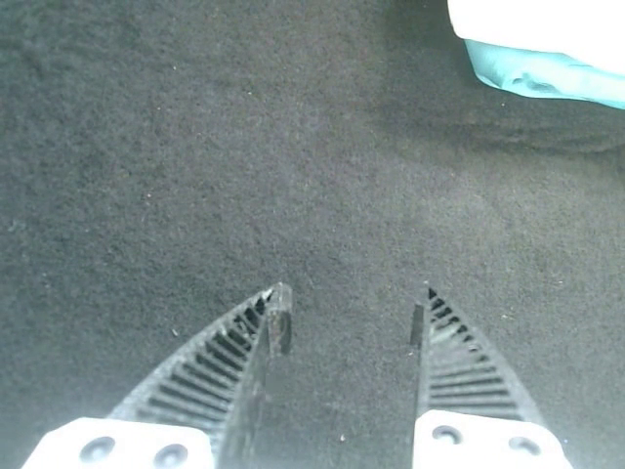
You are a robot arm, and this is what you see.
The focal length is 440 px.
The spot at pixel (288, 264) is less than 3.6 inches from camera, true?
No.
The spot at pixel (195, 406) is less than 6 inches from camera, true?
Yes.
The spot at pixel (460, 177) is less than 9 inches from camera, true?
Yes.
The spot at pixel (332, 53) is less than 3.9 inches from camera, true?
No.
The spot at pixel (156, 424) is less than 2 inches from camera, true?
No.
